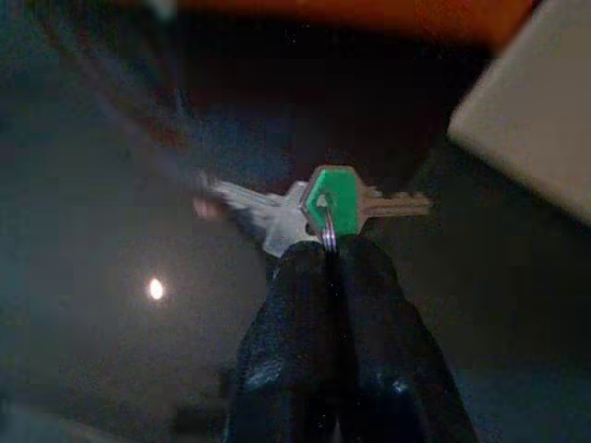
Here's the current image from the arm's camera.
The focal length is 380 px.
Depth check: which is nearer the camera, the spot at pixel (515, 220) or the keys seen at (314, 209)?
Of the spot at pixel (515, 220) and the keys seen at (314, 209), the lower depth value goes to the keys seen at (314, 209).

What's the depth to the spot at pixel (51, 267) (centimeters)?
The spot at pixel (51, 267) lies at roughly 12.6 centimeters from the camera.

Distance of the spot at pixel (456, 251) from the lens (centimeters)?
The depth of the spot at pixel (456, 251) is 12.9 centimeters.

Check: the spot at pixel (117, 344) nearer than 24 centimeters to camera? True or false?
true

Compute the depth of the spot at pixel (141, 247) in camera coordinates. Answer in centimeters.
The depth of the spot at pixel (141, 247) is 13.0 centimeters.

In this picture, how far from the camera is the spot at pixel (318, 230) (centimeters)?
Measured from the camera, the spot at pixel (318, 230) is 11.0 centimeters away.

